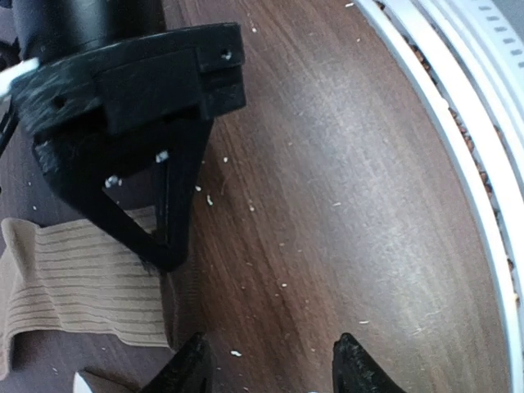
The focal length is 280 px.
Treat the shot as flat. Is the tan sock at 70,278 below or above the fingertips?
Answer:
In the shot, the tan sock at 70,278 is above the fingertips.
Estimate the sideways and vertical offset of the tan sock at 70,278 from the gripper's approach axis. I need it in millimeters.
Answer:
Shift 138 millimeters to the left and 22 millimeters down.
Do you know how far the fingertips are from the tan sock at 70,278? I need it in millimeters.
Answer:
Close to 149 millimeters.
